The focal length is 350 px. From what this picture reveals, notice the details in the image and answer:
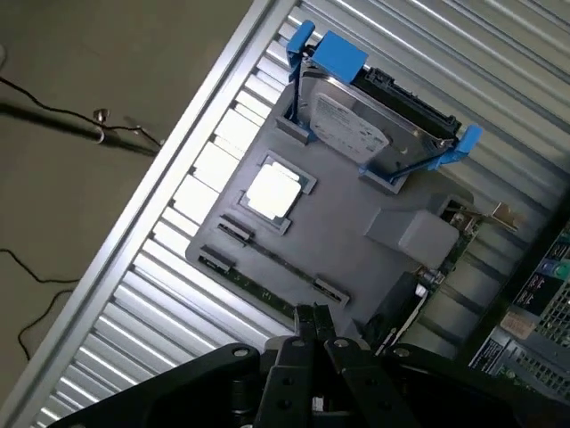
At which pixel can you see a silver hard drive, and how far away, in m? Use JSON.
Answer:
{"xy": [346, 120], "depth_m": 0.243}

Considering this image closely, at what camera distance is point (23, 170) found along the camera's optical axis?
4.139ft

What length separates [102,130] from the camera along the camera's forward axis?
538 millimetres

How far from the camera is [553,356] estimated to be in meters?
0.26

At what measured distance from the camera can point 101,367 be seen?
371 mm

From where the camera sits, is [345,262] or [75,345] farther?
[75,345]

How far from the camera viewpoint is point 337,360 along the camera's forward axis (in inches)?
3.90

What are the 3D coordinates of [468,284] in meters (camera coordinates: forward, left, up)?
(0.352, -0.186, -0.068)

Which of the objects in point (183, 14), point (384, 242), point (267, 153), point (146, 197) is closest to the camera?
point (384, 242)

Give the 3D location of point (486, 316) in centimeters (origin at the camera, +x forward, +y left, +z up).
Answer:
(33.8, -19.7, -9.5)

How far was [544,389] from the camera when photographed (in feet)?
0.90

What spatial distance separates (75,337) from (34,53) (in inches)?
52.63

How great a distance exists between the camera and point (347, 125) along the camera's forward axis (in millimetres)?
251

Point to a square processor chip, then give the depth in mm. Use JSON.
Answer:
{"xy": [272, 192], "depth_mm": 333}

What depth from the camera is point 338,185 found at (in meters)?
0.34

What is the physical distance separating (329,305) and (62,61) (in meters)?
1.40

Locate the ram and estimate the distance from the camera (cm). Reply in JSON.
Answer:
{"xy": [266, 286], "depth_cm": 35.0}

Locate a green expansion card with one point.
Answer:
[459,251]

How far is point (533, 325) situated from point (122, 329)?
39.2 centimetres

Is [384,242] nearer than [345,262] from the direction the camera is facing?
Yes

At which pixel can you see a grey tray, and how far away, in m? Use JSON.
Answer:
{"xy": [355, 241], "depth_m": 0.346}

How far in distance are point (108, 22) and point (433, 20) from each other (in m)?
1.28
